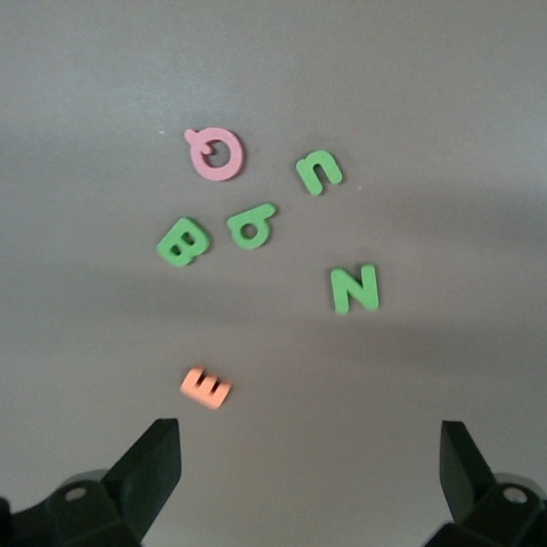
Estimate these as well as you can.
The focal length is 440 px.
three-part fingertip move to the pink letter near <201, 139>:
Left: 75 mm, up: 139 mm, forward: 124 mm.
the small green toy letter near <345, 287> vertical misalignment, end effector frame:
Up: 43 mm.
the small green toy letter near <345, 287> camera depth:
303 mm.
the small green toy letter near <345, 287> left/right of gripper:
Right.
